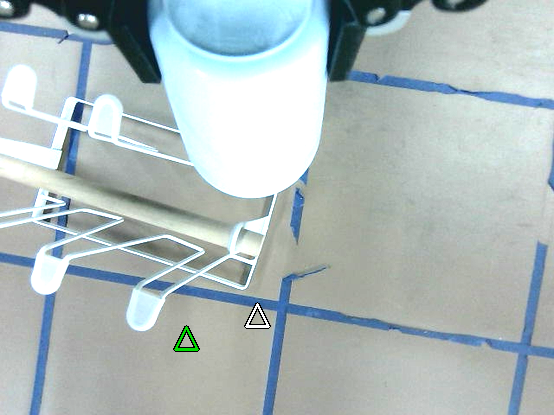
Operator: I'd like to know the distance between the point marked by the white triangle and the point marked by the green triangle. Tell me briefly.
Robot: Somewhere around 0.076 meters.
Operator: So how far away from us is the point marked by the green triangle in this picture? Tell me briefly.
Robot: Roughly 0.405 meters from the viewpoint.
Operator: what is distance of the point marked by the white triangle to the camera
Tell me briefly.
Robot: Maybe 0.401 meters.
